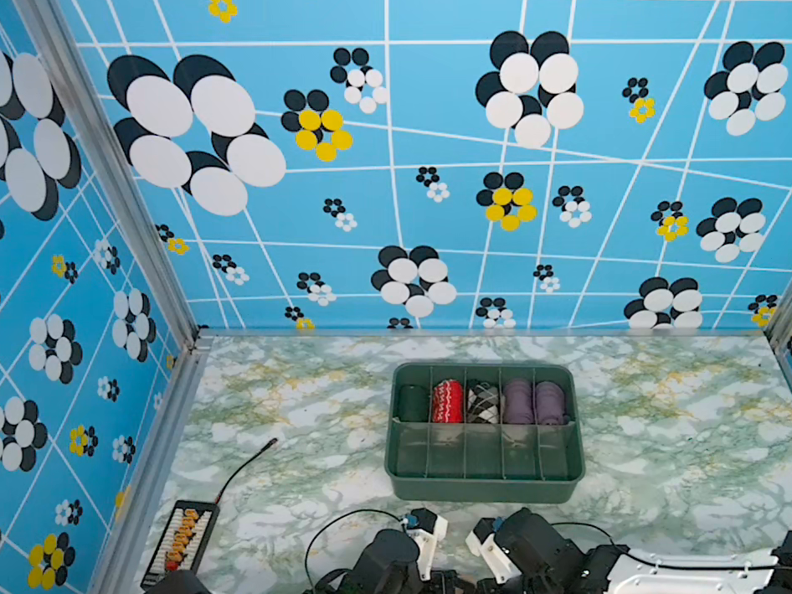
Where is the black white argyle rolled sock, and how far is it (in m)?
(482, 397), 1.044 m
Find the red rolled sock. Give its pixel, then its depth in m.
(449, 395), 1.049 m
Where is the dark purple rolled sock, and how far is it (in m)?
(549, 395), 1.046 m
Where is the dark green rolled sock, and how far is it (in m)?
(414, 400), 1.050 m
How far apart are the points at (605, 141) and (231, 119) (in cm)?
57.6
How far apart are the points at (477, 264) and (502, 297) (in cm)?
9.5
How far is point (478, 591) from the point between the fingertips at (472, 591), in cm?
9.9
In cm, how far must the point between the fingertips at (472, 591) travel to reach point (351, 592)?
22.5
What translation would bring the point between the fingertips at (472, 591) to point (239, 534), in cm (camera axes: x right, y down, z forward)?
-36.0, -5.8, 9.3
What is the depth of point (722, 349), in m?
1.201
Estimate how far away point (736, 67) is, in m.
0.881
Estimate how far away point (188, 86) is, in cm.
89.7
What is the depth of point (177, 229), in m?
1.075
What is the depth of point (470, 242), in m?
1.115
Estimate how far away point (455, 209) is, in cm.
106.4
